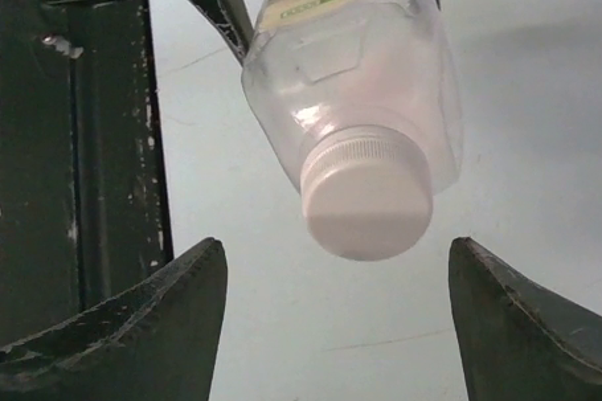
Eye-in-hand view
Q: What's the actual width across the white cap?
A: 37 millimetres or so.
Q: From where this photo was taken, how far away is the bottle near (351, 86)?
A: 181 millimetres or so.
